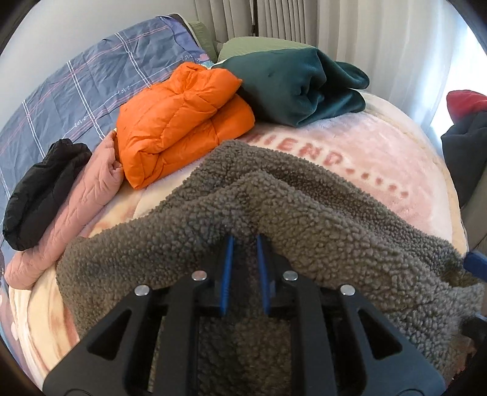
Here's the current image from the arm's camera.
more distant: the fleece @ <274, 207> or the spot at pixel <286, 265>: The fleece @ <274, 207>
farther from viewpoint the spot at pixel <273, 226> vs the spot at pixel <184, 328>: The spot at pixel <273, 226>
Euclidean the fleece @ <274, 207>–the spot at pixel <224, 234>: 35mm
